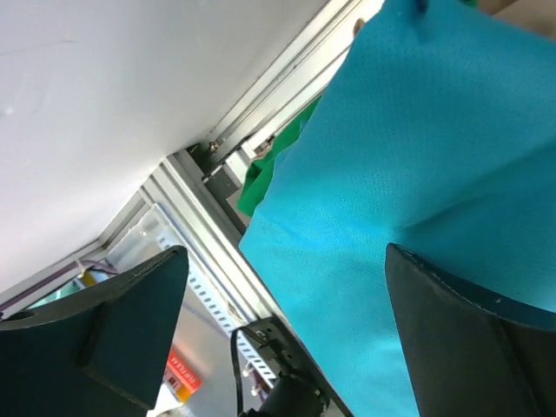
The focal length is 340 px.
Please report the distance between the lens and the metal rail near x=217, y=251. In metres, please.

0.387 m

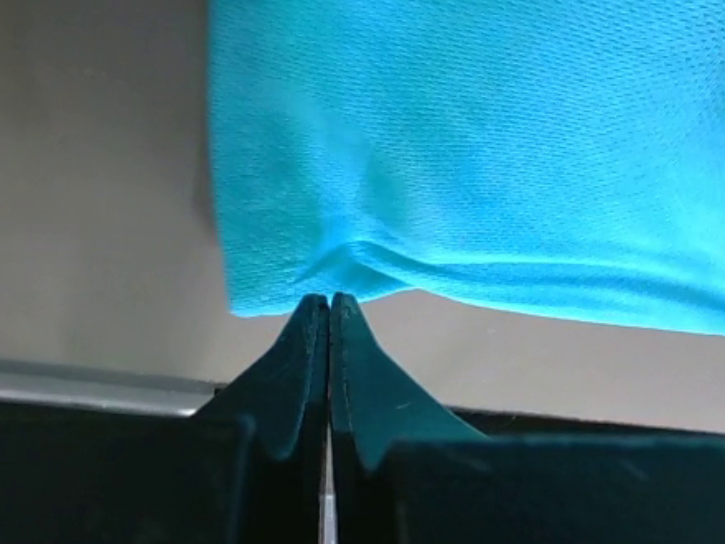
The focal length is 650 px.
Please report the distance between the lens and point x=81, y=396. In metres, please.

0.278 m

